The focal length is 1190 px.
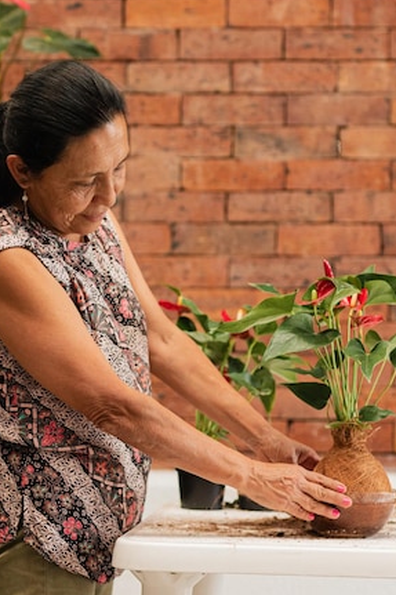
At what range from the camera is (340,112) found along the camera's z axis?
334cm

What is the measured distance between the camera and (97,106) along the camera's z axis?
1.76 m

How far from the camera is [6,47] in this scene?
125 inches

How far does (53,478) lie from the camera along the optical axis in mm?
1749

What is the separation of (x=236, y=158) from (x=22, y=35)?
0.70m

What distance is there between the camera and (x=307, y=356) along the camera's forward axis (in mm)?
3371

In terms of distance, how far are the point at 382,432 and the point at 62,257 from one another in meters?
1.72

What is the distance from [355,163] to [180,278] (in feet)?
1.93

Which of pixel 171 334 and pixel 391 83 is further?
pixel 391 83

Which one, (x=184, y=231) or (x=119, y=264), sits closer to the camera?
(x=119, y=264)

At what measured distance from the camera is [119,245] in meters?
2.04

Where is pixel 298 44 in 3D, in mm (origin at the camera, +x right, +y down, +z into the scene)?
(284, -711, 3343)

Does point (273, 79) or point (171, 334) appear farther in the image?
point (273, 79)

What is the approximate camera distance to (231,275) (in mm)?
3353

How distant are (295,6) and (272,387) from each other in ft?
4.54

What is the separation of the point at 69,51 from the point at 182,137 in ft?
1.32

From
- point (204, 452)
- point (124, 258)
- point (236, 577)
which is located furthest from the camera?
point (236, 577)

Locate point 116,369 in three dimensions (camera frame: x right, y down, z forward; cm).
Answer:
(-12, 11, 182)

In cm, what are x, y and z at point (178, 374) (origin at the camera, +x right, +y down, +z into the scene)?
(-3, 14, 212)

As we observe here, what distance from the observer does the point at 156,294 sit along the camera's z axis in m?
3.41

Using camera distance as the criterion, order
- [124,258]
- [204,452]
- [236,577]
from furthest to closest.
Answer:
1. [236,577]
2. [124,258]
3. [204,452]

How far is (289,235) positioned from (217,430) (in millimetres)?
1023

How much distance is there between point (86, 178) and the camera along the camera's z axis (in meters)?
1.77
